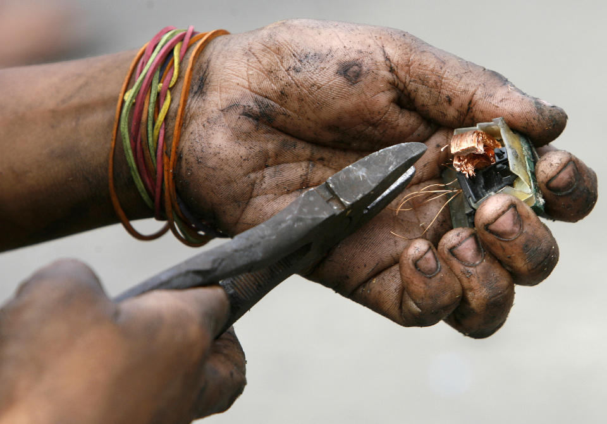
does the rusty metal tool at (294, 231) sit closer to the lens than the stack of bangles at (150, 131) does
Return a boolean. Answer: True
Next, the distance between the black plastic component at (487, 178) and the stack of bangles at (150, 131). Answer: 0.129m.
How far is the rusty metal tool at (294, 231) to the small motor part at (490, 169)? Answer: 0.089m.
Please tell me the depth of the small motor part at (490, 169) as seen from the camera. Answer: 0.363m.
